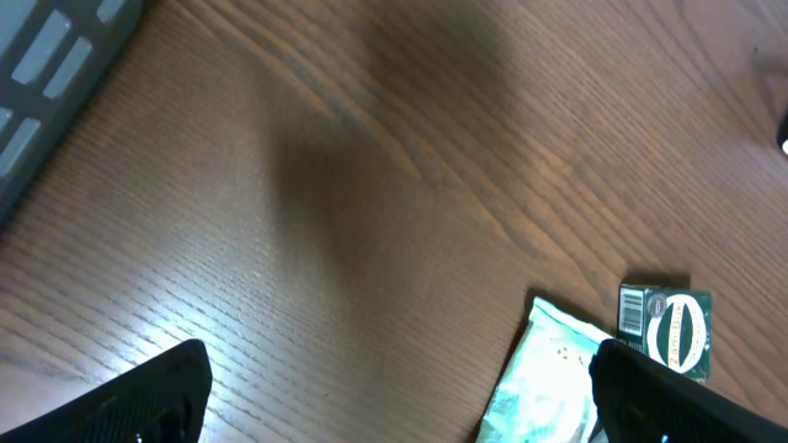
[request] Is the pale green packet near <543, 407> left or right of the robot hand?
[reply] Right.
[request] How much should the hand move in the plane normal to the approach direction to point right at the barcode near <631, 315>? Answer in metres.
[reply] 0.165 m to the right, 0.110 m down.
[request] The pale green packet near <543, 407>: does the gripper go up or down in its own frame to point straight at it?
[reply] Down.
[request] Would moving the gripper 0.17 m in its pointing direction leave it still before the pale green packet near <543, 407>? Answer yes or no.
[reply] No.
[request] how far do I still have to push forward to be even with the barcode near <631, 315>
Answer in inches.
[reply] 6.0 in.
